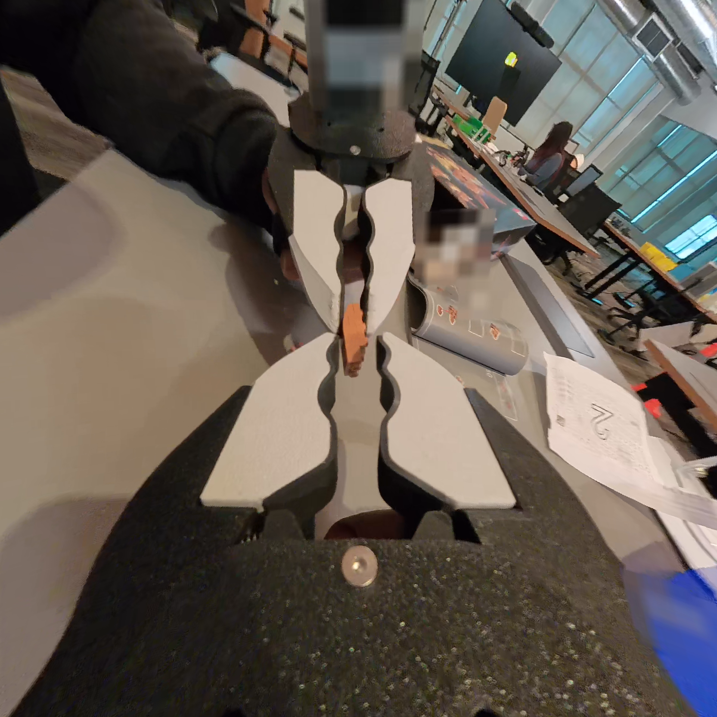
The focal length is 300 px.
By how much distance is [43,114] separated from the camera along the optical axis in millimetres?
1353

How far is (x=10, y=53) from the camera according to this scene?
224 millimetres

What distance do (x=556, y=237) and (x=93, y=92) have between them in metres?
2.912

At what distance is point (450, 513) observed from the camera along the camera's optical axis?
0.205 ft

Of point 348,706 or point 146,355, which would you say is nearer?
point 348,706

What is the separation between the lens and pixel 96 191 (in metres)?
0.224

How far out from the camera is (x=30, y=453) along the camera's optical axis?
4.94 inches

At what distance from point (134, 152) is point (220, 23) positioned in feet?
6.517

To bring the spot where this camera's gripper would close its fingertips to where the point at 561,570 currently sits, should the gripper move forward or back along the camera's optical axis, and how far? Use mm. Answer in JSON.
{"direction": "back", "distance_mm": 91}

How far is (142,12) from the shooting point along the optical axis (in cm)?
23.0

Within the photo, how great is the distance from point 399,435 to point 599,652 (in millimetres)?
48

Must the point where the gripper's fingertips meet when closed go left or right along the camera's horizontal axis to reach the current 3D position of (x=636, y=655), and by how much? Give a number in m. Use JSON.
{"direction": "right", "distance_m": 0.041}

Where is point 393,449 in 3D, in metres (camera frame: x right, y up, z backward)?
(0.009, -0.023, -0.075)

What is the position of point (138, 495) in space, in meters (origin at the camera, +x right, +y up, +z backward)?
(-0.046, -0.029, -0.063)

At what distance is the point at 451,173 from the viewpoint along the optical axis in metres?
0.468

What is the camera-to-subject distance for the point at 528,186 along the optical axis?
9.114 feet

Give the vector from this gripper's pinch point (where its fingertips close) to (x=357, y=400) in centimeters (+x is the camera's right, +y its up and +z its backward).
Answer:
(0.0, -4.0, -7.8)

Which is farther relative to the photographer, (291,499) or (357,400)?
(357,400)

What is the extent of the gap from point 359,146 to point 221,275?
0.136 meters

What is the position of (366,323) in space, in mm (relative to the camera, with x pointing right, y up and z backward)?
(4, 17, -147)

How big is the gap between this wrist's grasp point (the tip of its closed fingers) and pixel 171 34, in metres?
0.306

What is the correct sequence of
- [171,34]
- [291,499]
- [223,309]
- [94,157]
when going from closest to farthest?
[291,499], [223,309], [171,34], [94,157]

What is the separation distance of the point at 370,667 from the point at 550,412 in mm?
350

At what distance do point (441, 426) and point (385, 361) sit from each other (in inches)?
1.31

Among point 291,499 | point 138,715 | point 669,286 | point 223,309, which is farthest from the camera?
point 669,286

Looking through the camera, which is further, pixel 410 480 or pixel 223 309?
pixel 223 309

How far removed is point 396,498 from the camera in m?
0.073
